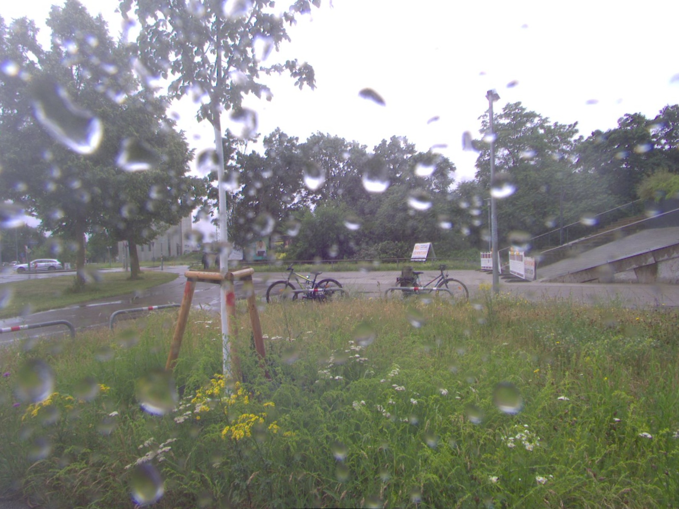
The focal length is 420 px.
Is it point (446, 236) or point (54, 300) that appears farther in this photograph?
point (446, 236)

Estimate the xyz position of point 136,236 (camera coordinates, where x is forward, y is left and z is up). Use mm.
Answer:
(28407, 13911, 1162)

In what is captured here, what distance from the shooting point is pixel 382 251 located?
40765 millimetres

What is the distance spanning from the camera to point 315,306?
8.50 metres

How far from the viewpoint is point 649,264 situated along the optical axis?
13455 mm

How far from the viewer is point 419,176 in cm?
4379

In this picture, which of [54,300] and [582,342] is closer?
[582,342]

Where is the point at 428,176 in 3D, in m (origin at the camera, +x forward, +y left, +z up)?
(45.87, -9.71, 8.23)

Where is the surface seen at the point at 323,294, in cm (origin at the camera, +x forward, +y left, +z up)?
(882, 33, -81)

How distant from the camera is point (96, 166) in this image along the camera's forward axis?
50.9ft

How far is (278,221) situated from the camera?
157 ft

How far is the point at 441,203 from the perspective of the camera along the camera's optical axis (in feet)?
138

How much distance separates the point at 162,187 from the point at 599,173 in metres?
36.4

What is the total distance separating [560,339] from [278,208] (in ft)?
148

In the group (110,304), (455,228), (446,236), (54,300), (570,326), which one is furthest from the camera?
(455,228)

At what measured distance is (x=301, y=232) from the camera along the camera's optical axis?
44580 millimetres

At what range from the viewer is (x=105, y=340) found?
6.10 metres

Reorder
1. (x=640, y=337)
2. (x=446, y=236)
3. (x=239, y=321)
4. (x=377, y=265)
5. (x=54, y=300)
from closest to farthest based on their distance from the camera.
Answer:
(x=640, y=337), (x=239, y=321), (x=54, y=300), (x=377, y=265), (x=446, y=236)

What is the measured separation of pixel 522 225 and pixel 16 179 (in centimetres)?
3753

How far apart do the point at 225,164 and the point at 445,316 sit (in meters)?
4.70

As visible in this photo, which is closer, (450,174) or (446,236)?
(446,236)

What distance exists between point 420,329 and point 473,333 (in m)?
0.73

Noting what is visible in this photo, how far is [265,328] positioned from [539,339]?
3.69 metres
